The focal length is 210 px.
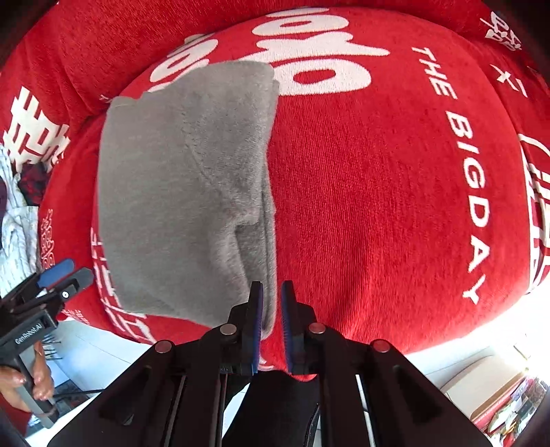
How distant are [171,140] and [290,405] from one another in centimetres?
36.3

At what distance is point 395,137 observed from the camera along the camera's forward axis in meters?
0.163

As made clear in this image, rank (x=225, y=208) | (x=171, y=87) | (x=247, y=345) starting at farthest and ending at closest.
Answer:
(x=171, y=87), (x=225, y=208), (x=247, y=345)

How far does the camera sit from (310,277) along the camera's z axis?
0.186 metres

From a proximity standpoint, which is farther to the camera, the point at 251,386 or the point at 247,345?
the point at 251,386

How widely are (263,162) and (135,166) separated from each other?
0.462 ft

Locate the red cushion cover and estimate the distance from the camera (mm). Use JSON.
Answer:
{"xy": [378, 206], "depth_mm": 168}

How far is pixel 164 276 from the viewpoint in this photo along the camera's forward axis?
0.175 metres

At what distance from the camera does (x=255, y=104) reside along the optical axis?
14.7 cm

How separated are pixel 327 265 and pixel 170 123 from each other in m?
0.202

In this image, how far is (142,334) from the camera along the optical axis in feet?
0.925

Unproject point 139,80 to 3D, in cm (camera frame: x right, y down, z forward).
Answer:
(-26.7, -31.1, 27.9)

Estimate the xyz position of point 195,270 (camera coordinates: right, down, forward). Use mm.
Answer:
(-61, 30, 162)

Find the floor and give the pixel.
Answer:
(463,347)

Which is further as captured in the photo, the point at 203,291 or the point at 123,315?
the point at 123,315

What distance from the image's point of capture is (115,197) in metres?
0.189

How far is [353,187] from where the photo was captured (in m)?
0.174

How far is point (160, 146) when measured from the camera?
17.1cm

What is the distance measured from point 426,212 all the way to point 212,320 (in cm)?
21.4
